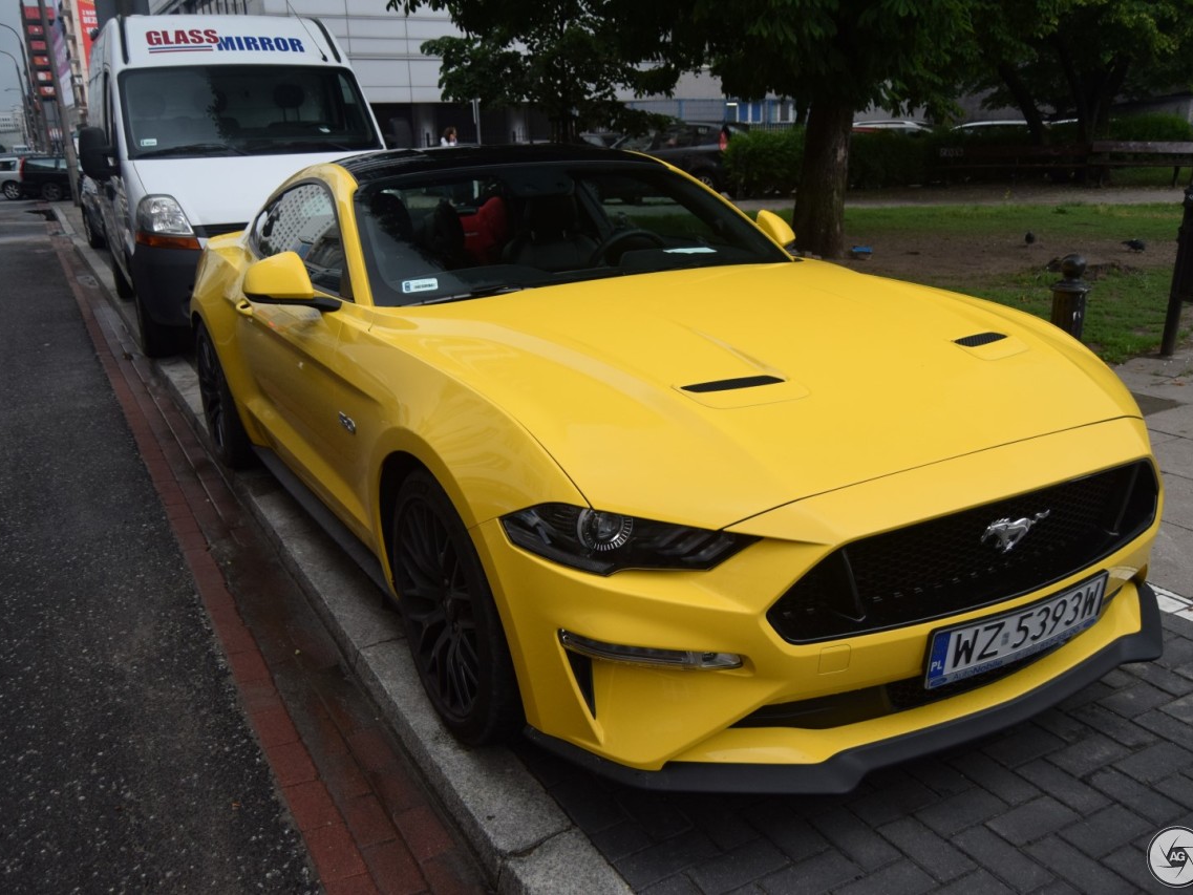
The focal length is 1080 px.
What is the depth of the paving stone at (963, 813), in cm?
269.7
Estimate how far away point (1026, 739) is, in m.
2.959
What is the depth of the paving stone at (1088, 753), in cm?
290.6
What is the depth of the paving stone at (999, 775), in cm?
282.2
